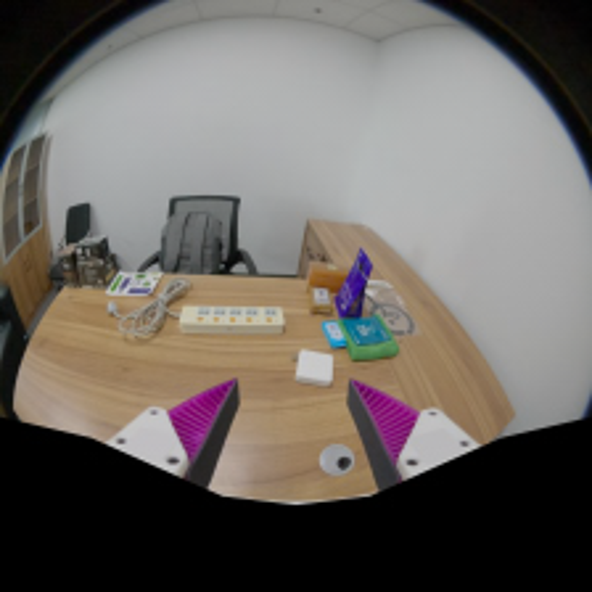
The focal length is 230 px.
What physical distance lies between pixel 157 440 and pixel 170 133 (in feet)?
6.107

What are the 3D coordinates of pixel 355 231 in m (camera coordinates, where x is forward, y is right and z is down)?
(1.420, 0.381, -0.412)

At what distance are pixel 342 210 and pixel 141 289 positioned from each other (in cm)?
166.4

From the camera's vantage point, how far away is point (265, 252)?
1.923 m

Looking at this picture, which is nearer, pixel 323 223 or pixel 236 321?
pixel 236 321

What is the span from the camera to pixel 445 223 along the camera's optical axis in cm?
88.6

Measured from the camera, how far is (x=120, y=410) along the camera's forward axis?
31.0 centimetres

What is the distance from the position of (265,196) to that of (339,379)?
5.020ft

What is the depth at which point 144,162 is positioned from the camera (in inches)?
48.37

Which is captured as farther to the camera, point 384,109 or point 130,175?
point 130,175

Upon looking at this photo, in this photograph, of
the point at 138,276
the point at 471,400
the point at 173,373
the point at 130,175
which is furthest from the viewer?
the point at 130,175

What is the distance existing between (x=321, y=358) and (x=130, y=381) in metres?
0.437

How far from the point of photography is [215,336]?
21.26 inches

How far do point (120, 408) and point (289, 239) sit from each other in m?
1.756

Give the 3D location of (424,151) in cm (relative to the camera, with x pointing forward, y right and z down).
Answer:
(93.0, 69.8, -78.2)

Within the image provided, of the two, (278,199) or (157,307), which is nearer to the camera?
(157,307)

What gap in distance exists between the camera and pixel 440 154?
826 millimetres

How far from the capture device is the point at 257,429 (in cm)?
36.9

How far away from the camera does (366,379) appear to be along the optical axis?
504mm

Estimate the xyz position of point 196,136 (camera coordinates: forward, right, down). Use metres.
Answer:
(1.244, -0.713, -1.142)

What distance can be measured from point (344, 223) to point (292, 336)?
1.161 m

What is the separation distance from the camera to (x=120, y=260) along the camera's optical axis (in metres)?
1.627

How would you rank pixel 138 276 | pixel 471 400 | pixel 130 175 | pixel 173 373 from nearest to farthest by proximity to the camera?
pixel 173 373
pixel 471 400
pixel 138 276
pixel 130 175
